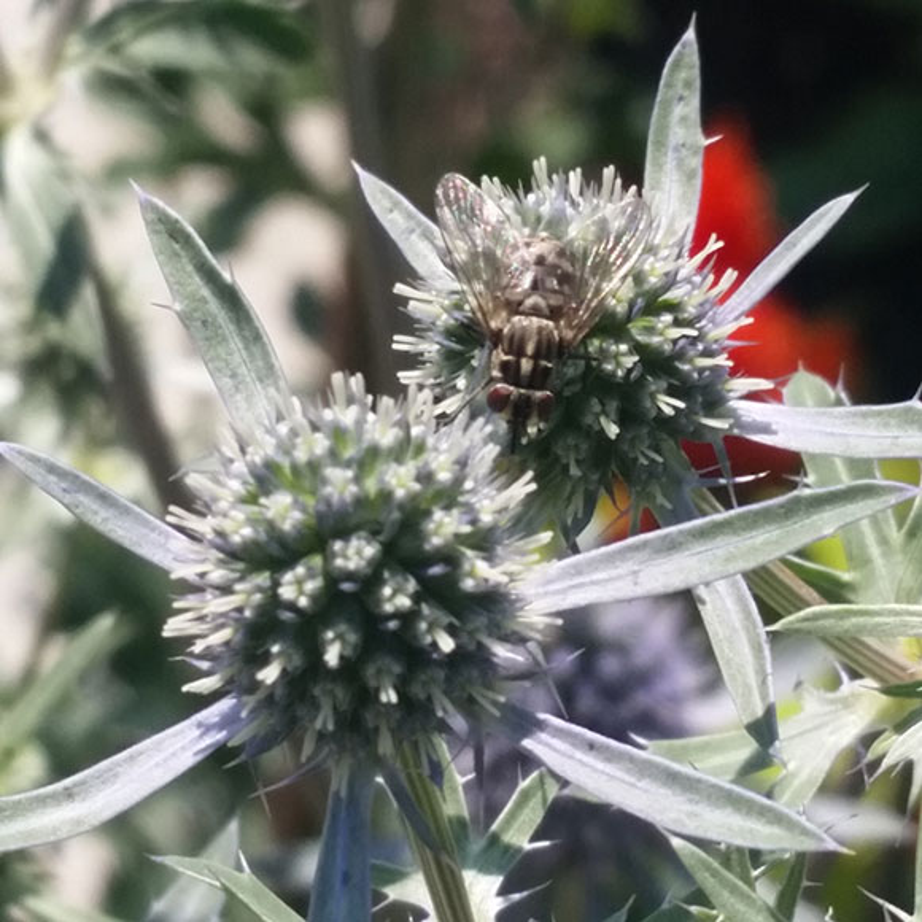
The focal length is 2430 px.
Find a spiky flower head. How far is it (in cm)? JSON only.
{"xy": [353, 573], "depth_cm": 10.2}
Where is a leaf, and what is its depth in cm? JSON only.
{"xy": [705, 549], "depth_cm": 9.9}
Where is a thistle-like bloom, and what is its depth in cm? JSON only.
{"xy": [595, 318], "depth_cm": 11.2}
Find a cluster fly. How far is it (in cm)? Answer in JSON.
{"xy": [534, 288], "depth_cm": 11.2}
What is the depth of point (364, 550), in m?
0.10
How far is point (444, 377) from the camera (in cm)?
11.4
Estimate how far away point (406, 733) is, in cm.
10.1
